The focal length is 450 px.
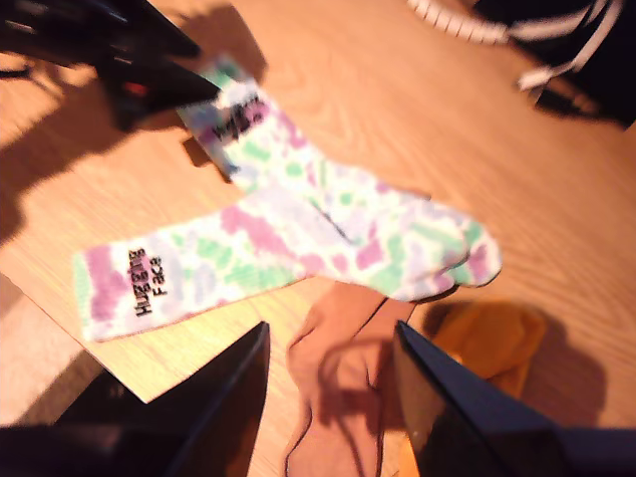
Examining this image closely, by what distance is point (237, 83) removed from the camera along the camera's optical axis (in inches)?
16.04

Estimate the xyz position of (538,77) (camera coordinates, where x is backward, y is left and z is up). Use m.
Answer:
(-0.407, -0.198, 0.144)

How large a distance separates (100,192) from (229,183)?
0.11 m

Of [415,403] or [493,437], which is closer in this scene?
[493,437]

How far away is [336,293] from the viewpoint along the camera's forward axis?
373 millimetres

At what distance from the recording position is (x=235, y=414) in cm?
9.7

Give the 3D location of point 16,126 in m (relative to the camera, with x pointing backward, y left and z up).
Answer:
(-0.403, 0.264, 0.098)

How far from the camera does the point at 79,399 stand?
2.884ft

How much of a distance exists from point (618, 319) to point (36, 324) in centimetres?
110.1

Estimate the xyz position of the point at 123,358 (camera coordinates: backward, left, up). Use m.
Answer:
(-0.360, 0.152, -0.094)

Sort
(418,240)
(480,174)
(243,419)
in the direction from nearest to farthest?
(243,419) < (418,240) < (480,174)

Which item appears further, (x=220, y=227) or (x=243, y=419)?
(x=220, y=227)

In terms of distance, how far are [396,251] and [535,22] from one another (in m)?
0.26

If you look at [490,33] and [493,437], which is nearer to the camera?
[493,437]

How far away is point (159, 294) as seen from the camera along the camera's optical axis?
360mm

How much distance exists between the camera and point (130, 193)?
1.279 ft

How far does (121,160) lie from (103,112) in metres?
0.05

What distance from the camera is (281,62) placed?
419 millimetres

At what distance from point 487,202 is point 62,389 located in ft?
3.24

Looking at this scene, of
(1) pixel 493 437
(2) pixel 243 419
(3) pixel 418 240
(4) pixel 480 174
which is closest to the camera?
(1) pixel 493 437

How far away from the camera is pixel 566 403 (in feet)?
1.16

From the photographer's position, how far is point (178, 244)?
1.225 feet

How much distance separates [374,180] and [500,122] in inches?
5.71
